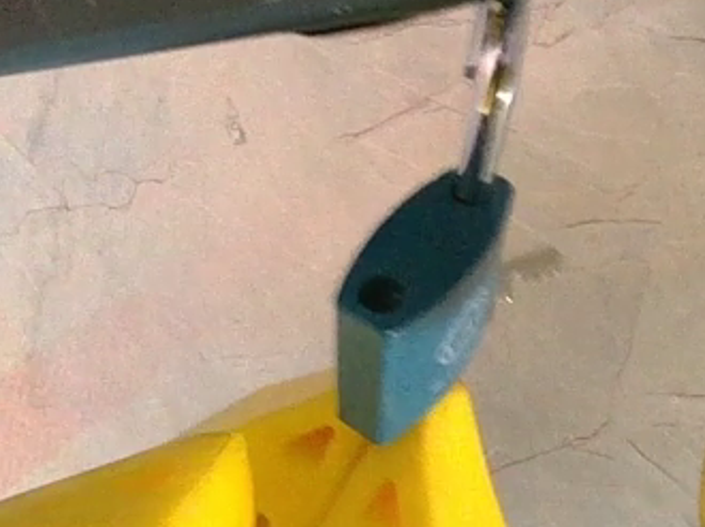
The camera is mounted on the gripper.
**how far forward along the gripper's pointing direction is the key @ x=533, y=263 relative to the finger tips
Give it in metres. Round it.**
0.07 metres

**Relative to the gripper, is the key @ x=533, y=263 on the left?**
no

